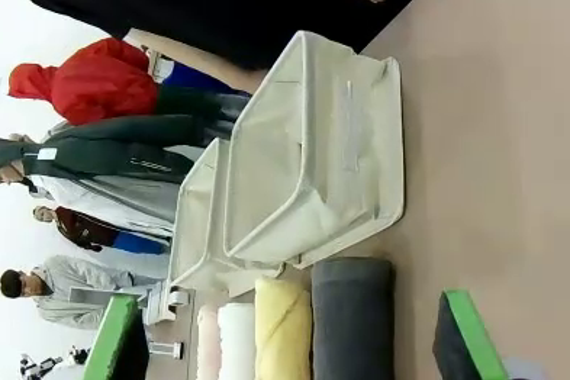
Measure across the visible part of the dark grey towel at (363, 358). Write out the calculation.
Real size ≈ 8.2 cm
Opposite edges: (314, 359), (394, 358)
Size in the image = √((394 − 314)² + (359 − 358)²) = 80 px
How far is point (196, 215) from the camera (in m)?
1.048
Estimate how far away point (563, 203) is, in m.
0.373
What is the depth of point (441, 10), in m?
0.583
